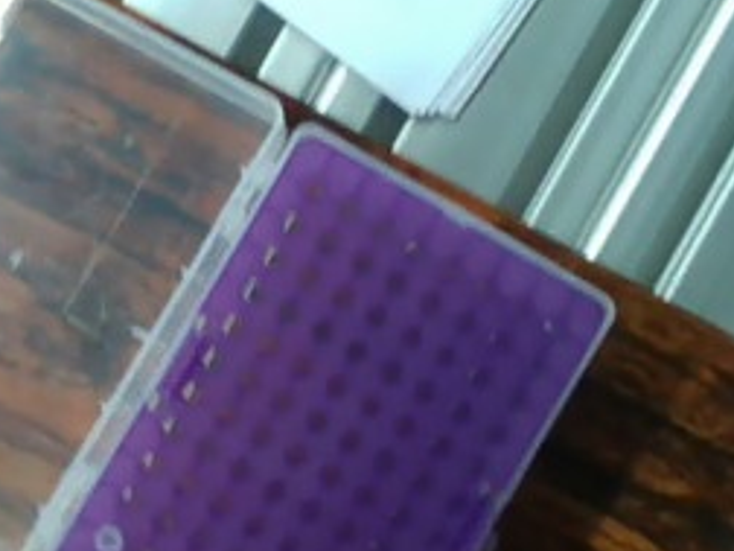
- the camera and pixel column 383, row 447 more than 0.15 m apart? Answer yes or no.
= yes
